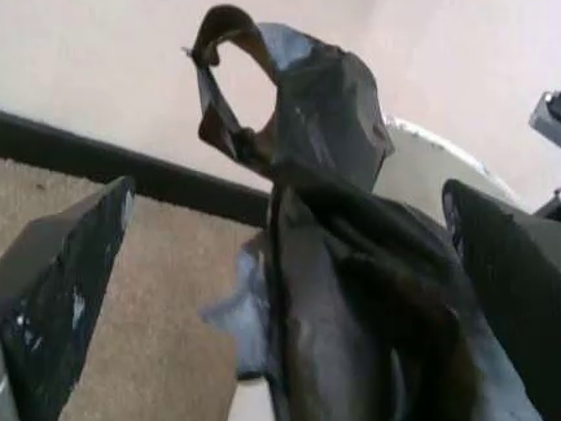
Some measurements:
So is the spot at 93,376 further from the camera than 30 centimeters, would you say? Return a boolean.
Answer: true
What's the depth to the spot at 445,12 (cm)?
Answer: 62.0 centimeters
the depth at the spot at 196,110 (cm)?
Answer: 58.0 centimeters
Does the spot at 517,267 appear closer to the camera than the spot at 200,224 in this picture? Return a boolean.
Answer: true
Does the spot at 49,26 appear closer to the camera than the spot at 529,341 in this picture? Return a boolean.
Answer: false
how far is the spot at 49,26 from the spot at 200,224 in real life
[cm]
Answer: 28.5 centimeters
